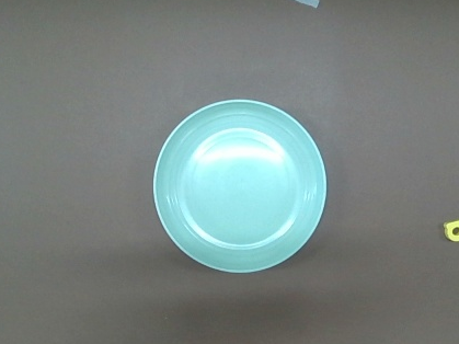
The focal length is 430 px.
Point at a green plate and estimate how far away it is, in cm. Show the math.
Pixel: (241, 190)
Edge pixels: (179, 125), (300, 247)
Apparent size = sqrt((300 - 179)^2 + (247 - 125)^2) = 172 px
True size: about 19.8 cm
Depth = focal length * true size / apparent size = 430 * 19.8 / 172 = 49.5 cm
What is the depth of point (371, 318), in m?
0.53
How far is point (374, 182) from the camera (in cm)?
51.4
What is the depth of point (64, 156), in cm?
50.4
